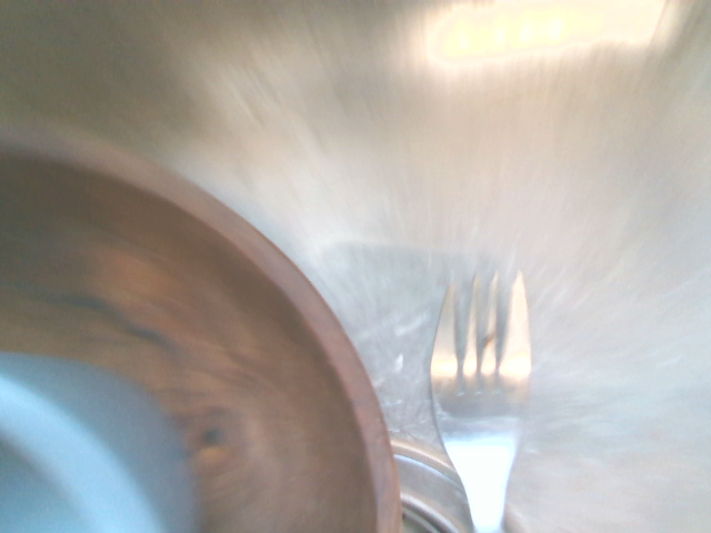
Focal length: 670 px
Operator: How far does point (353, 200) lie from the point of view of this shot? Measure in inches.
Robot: 8.1 in
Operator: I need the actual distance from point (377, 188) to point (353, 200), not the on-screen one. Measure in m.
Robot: 0.008 m
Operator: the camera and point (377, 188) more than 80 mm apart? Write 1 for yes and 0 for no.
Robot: 1
